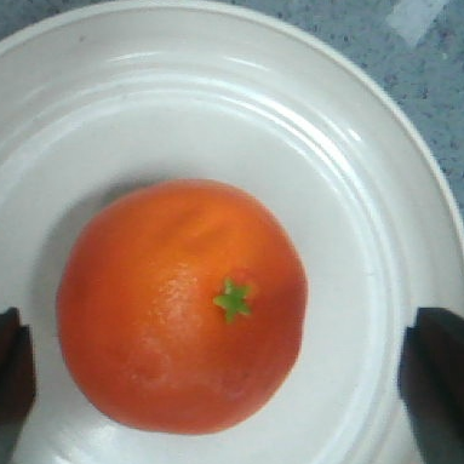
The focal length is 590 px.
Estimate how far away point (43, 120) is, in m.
0.192
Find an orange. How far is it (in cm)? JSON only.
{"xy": [183, 288], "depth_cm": 14.3}
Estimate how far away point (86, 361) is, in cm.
14.6
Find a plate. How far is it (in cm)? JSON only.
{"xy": [110, 98], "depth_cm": 19.8}
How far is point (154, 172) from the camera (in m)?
0.206
